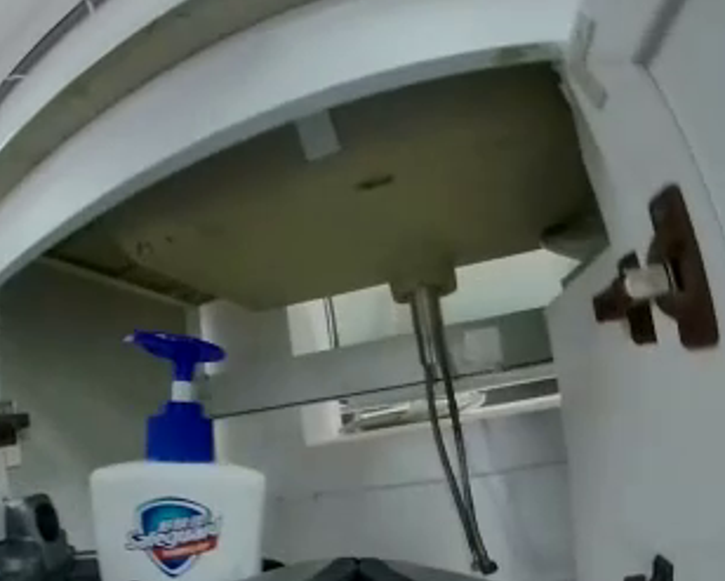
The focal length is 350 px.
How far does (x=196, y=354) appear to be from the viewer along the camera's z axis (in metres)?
0.144

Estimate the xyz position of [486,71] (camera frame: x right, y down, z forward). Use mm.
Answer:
(78, -146, 220)

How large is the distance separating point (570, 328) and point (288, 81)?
0.941 feet

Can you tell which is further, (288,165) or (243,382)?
(243,382)

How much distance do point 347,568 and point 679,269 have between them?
0.169 meters

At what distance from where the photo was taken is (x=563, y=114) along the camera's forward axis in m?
0.228

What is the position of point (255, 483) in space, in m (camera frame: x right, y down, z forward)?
(-0.044, 0.077, 0.126)

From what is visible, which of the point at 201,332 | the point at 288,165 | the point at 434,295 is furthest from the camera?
the point at 201,332

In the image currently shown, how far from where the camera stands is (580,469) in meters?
0.283

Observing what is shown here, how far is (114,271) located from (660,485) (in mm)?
676

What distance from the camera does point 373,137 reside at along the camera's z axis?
25.2cm

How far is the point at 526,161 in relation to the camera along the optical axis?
0.265 meters

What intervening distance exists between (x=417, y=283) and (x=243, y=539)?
0.314m

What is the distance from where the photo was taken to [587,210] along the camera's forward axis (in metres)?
0.333

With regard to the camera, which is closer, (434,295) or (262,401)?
(434,295)

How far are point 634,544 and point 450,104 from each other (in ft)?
1.060

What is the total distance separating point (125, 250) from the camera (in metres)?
0.310

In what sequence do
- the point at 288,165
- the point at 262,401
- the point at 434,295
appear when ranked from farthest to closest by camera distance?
1. the point at 262,401
2. the point at 434,295
3. the point at 288,165

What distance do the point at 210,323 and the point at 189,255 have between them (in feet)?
1.400

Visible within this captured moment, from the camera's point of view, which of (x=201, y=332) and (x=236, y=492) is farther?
(x=201, y=332)

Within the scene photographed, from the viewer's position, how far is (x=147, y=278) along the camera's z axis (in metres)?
0.558

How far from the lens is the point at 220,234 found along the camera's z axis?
12.10 inches

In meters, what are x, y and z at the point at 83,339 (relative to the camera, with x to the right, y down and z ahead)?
(-0.395, 0.051, 0.429)
